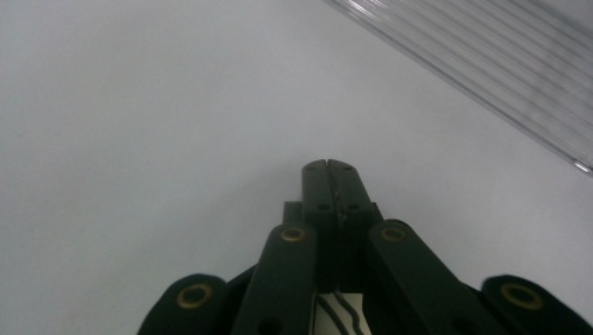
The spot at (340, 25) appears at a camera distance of 14.6 cm.
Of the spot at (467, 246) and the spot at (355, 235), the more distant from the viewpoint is the spot at (467, 246).
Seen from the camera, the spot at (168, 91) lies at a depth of 11.9 cm.
